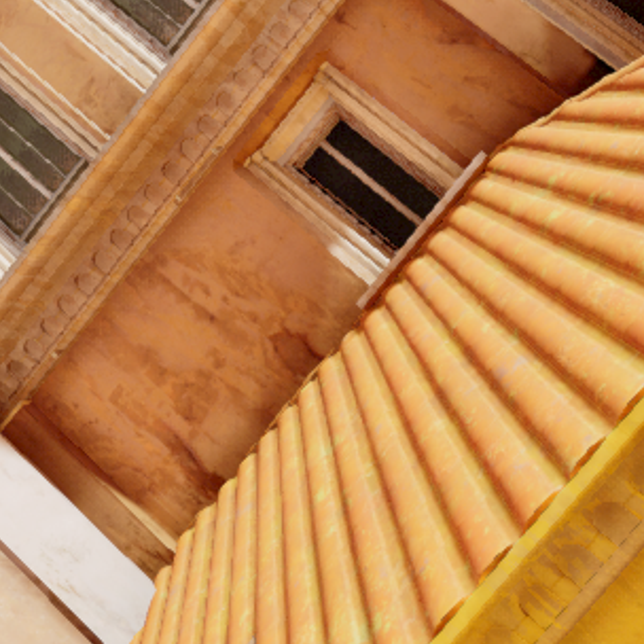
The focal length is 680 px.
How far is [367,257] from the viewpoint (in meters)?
5.71

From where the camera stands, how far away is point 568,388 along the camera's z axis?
282 cm

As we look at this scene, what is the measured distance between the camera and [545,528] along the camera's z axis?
8.32 feet

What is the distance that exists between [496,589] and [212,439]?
142 inches

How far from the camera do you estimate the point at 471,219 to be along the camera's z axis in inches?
188

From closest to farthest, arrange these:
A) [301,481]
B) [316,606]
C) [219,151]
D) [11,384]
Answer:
[316,606]
[301,481]
[219,151]
[11,384]

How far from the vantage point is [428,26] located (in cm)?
525

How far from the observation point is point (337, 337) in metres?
5.59

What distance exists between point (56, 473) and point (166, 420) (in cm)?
102

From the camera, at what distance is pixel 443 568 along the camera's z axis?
110 inches

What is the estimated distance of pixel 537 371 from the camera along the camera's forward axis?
3053 mm

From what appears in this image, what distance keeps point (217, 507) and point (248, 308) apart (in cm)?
161

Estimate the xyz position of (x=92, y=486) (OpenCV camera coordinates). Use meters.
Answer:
(-1.89, 1.33, 6.01)

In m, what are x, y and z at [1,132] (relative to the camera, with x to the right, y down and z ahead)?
(-3.03, -1.84, 6.57)

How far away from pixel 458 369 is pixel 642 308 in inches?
46.8

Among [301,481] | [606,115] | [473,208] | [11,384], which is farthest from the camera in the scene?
[11,384]

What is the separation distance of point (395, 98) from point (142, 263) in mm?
2566

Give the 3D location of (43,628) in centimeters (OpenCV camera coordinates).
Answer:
(-201, 220, 541)

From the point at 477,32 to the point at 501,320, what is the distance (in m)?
2.78

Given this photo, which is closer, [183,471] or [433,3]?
[433,3]

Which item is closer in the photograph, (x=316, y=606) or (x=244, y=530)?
(x=316, y=606)

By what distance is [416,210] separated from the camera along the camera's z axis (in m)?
5.83

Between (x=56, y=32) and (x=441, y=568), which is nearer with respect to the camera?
(x=441, y=568)
